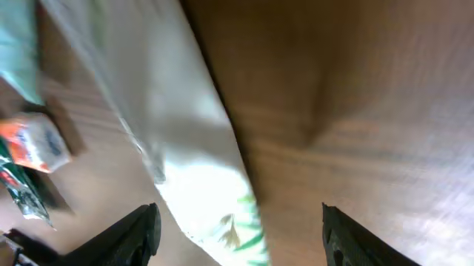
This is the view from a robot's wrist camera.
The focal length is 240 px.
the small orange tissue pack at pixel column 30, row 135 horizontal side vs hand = left
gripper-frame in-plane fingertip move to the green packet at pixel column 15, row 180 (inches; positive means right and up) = [-11.6, -4.7]
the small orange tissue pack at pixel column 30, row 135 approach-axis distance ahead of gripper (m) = 0.121
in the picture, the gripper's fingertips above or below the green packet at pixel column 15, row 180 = below
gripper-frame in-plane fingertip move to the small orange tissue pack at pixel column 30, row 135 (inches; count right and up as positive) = [-7.3, -0.8]
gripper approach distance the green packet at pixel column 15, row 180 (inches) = 7.4
